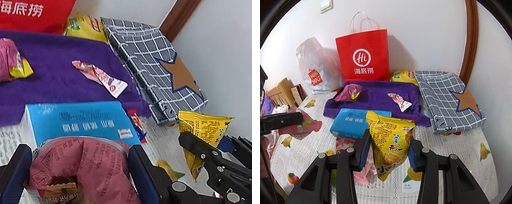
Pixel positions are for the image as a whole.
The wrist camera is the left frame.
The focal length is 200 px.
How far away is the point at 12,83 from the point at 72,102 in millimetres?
114

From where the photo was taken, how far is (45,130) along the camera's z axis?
219mm

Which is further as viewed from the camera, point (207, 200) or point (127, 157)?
point (127, 157)

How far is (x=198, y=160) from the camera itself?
21.7 cm

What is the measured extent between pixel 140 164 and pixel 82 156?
0.030m

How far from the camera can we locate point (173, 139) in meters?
0.434

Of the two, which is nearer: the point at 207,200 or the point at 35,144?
the point at 207,200

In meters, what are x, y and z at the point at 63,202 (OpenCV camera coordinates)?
(-0.030, 0.054, 0.091)

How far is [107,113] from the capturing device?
290 mm

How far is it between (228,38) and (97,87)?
1.666ft

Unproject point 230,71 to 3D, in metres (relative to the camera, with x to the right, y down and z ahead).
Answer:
(0.371, -0.101, 0.617)

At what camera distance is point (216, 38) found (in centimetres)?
63.7

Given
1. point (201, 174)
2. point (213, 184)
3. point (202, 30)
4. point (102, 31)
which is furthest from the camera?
point (202, 30)

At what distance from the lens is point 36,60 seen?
0.367 metres

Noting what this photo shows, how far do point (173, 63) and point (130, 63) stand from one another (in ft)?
0.705

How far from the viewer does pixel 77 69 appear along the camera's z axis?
0.411 metres

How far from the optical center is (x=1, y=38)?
329 mm
